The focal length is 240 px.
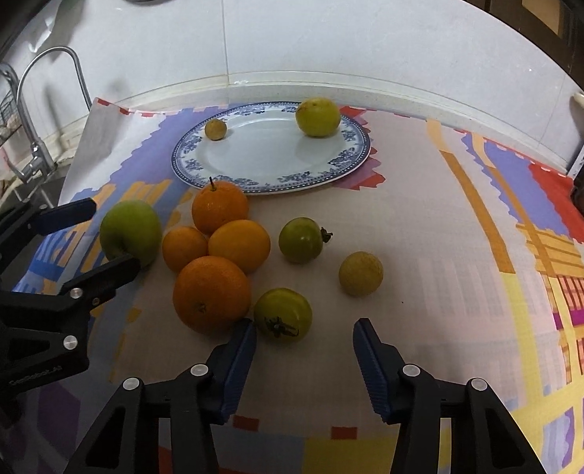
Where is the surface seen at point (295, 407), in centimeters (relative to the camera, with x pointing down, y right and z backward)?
(8.4, 0.1, -9.9)

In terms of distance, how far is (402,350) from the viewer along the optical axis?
116 millimetres

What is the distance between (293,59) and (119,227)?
1.042 ft

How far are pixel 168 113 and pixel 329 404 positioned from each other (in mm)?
450

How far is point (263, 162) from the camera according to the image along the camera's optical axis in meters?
0.230

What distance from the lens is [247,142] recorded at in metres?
0.261

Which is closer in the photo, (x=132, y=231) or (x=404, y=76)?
(x=132, y=231)

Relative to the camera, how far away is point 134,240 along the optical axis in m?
0.131

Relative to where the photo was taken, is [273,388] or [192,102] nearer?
[273,388]

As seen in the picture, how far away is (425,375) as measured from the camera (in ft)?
0.206

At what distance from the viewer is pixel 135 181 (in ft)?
0.758

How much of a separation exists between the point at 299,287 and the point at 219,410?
0.094 meters

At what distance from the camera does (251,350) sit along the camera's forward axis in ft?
0.331

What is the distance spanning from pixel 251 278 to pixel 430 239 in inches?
5.45

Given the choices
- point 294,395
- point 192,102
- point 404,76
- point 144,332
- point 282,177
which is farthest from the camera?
point 192,102

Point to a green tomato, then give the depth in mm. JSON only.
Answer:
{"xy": [284, 315], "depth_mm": 108}

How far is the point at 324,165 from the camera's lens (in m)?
0.215

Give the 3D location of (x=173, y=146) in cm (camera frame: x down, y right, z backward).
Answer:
(-12.1, -15.5, -27.5)
